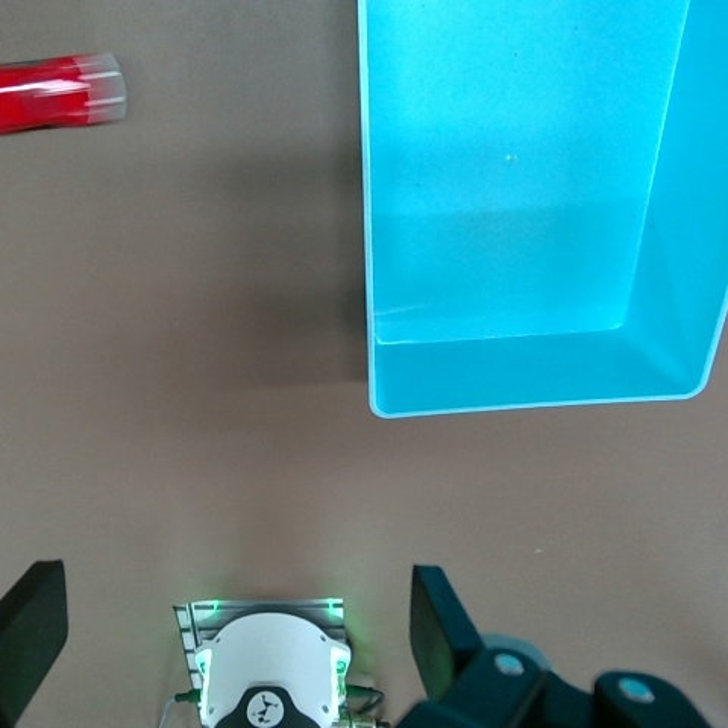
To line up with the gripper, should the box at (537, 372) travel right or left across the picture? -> left
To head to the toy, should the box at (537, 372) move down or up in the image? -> up
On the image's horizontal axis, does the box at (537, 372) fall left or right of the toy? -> right
